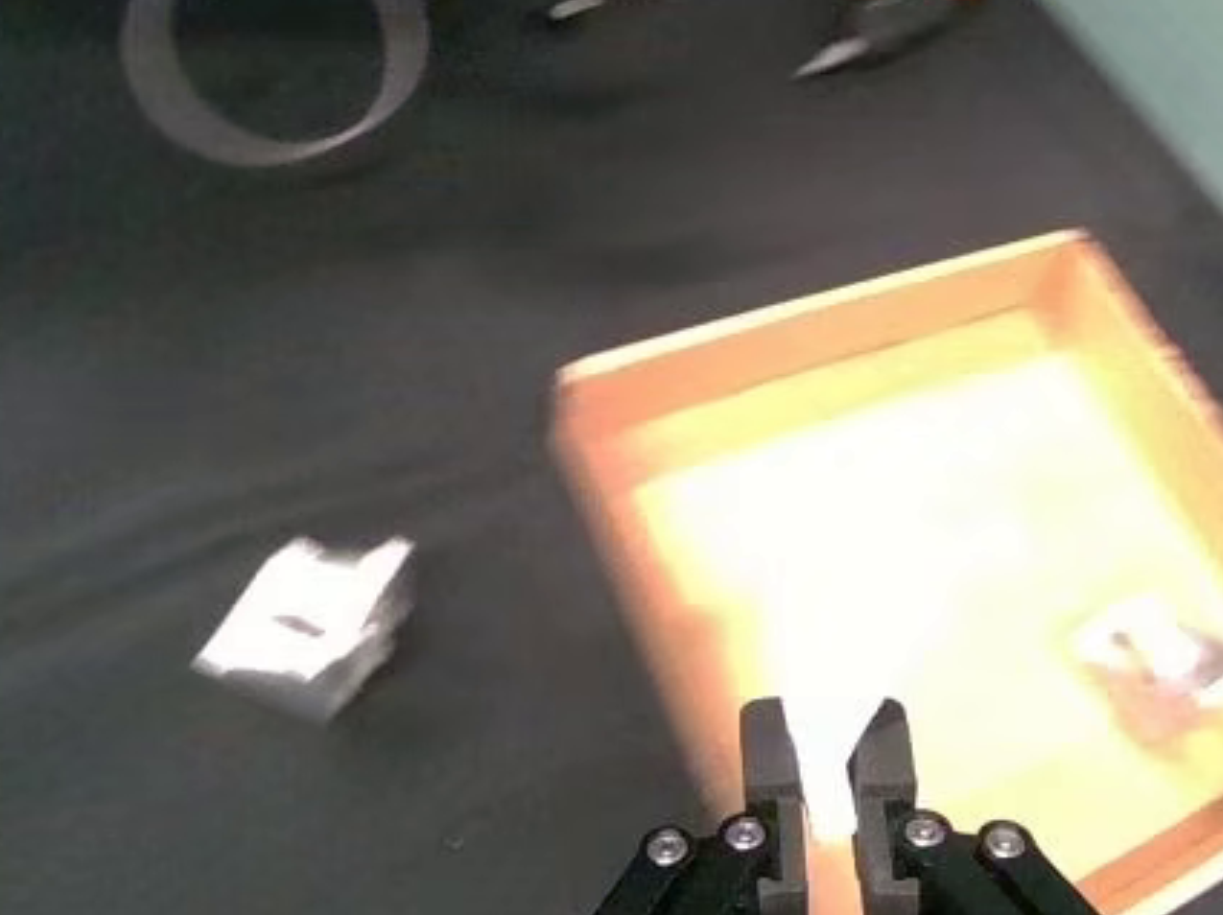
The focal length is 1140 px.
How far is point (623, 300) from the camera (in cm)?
40.3
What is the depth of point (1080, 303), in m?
0.421
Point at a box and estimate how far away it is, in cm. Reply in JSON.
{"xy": [858, 493], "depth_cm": 37.9}
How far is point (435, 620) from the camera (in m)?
0.322
